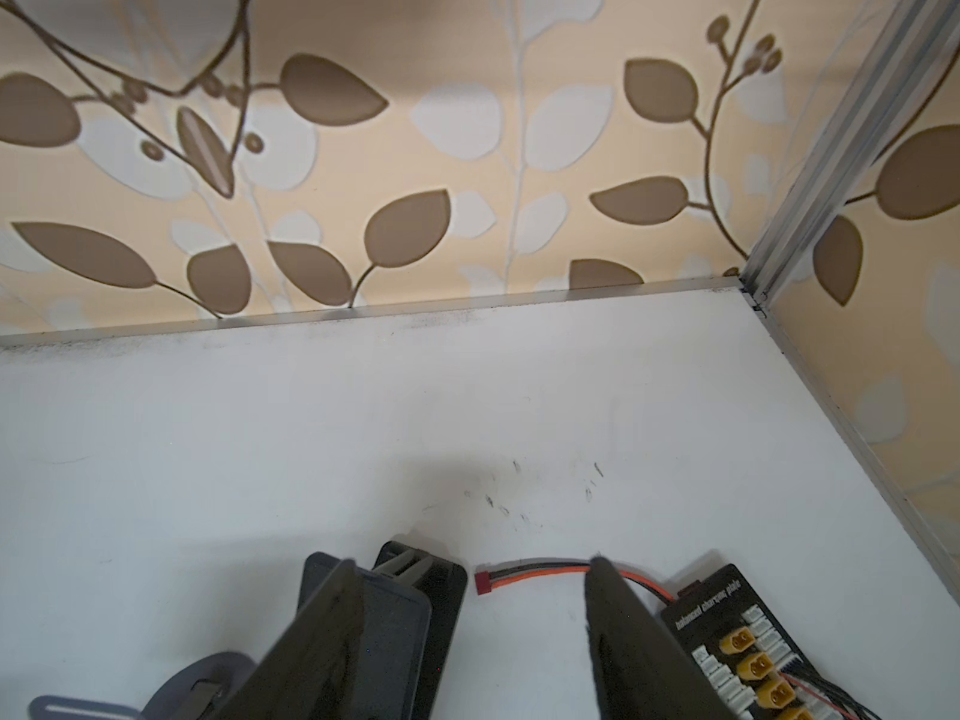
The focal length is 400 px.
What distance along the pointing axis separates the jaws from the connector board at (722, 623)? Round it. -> approximately 0.10 meters
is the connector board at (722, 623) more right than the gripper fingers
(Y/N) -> Y
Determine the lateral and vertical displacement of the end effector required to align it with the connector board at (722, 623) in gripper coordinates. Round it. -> 0.17 meters right / 0.18 meters down
